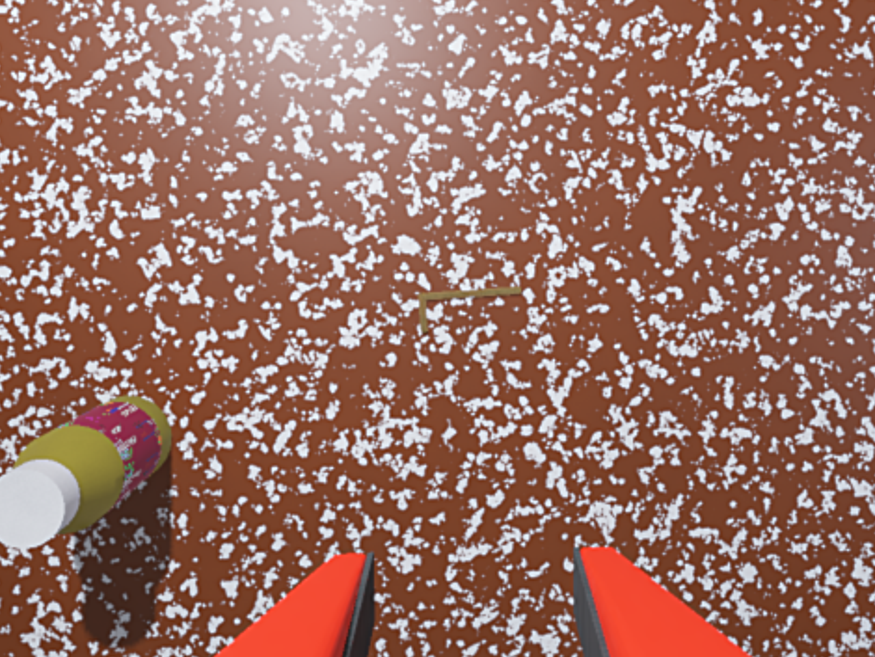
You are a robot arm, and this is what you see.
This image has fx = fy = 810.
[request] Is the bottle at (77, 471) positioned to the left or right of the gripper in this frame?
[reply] From what I can see, left.
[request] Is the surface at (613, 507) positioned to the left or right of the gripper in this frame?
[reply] From what I can see, right.
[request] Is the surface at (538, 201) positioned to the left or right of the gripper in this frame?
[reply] From what I can see, right.
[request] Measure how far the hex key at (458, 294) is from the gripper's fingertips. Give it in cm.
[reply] About 28.8 cm straight-line.
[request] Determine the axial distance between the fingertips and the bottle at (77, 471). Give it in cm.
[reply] It's 19.8 cm.
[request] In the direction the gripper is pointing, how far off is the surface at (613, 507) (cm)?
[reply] Approximately 28.4 cm.
